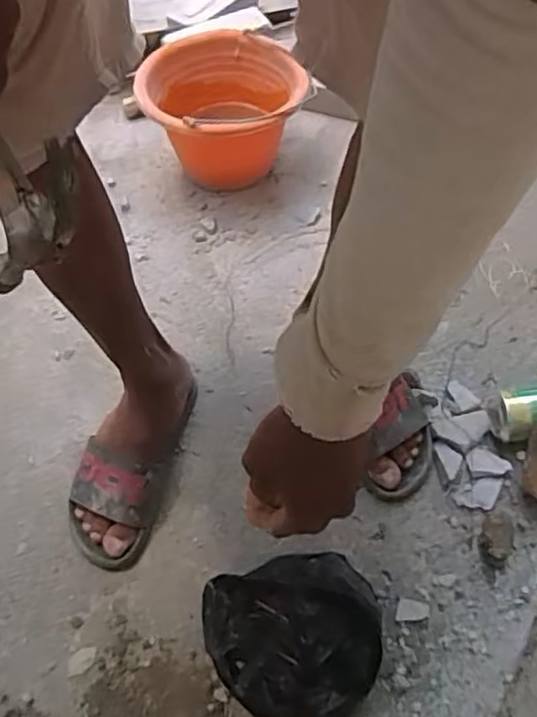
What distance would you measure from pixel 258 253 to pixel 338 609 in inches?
21.63

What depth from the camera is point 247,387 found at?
0.907m

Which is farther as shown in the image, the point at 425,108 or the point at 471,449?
the point at 471,449

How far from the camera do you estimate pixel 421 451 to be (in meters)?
0.840

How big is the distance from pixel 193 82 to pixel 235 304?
0.416 metres

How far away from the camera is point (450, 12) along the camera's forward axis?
262 millimetres

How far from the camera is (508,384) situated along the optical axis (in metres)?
0.901

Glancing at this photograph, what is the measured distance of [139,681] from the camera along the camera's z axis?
727mm

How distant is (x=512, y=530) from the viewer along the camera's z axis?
78.5cm

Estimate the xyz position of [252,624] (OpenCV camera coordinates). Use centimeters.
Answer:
(-1.8, 28.9, 72.2)

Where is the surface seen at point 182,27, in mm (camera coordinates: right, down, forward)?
(-167, -640, 1277)

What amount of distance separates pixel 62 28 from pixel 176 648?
0.629 meters

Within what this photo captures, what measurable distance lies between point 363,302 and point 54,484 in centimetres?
62.4

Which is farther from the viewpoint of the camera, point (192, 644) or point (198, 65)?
point (198, 65)

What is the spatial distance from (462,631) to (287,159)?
79.2 centimetres

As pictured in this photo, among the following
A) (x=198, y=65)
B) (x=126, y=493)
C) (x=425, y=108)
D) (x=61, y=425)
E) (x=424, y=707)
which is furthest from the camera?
(x=198, y=65)

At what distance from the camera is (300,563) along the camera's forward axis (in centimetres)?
75.6

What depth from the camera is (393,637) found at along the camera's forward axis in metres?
0.736

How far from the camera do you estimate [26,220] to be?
41.9 centimetres

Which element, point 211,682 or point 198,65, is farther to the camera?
point 198,65

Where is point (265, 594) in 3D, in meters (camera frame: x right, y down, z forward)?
(-0.004, 0.265, 0.743)

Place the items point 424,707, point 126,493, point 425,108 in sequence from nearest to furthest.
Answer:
1. point 425,108
2. point 424,707
3. point 126,493

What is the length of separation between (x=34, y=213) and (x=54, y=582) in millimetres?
529
